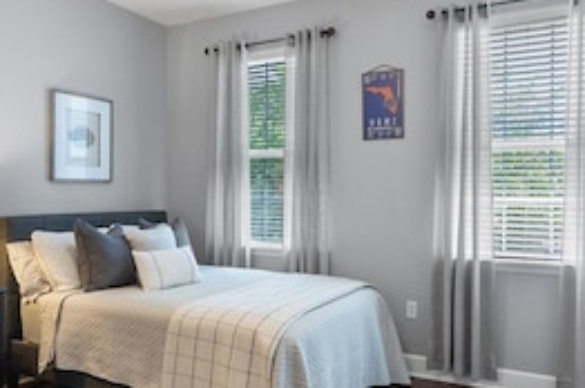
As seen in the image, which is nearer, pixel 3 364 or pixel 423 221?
pixel 3 364

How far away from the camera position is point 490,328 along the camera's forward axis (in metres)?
3.48

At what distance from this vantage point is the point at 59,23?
3783 millimetres

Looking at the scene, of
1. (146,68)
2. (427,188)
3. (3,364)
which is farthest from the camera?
(146,68)

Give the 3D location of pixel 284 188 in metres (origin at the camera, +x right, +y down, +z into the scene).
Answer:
(-0.07, -0.05, 4.28)

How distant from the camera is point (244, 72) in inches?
174

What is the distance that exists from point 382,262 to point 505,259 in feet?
2.74

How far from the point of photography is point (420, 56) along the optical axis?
3.75 m

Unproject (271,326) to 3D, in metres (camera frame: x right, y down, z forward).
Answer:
(-0.10, 0.60, 2.44)

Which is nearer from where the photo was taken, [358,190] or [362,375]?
[362,375]

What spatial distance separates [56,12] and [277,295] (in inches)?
101

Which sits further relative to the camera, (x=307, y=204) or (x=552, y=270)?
(x=307, y=204)

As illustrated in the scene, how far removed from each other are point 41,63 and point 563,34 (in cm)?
343

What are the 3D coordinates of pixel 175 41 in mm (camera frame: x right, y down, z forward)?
(-1056, -1375, 4777)

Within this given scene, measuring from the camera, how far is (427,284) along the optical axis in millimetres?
3748

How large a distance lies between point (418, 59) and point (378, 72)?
0.98ft

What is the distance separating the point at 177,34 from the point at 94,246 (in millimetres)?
2332

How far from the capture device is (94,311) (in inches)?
116

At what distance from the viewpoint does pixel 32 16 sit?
3590mm

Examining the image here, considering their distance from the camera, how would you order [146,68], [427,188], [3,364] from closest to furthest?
[3,364] < [427,188] < [146,68]

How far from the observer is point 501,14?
3.47m

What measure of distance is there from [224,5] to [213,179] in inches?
56.0

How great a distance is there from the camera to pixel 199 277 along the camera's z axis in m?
3.50
